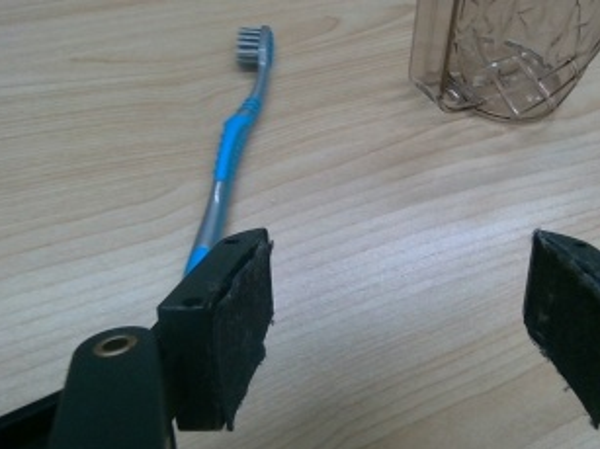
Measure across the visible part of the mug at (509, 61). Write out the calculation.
True size ≈ 8.2 cm
Edges: (409, 61), (591, 61)
Apparent size = 591 − 409 = 182 px
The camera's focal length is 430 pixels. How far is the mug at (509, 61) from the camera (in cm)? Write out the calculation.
Distance = focal length × true size ÷ apparent size = 430 × 8.2 ÷ 182 = 19.4 cm
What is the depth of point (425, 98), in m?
0.22
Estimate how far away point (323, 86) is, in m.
0.22
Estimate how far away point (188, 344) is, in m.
0.07
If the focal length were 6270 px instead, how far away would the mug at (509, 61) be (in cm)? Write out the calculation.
Distance = focal length × true size ÷ apparent size = 6270 × 8.2 ÷ 182 = 282.5 cm
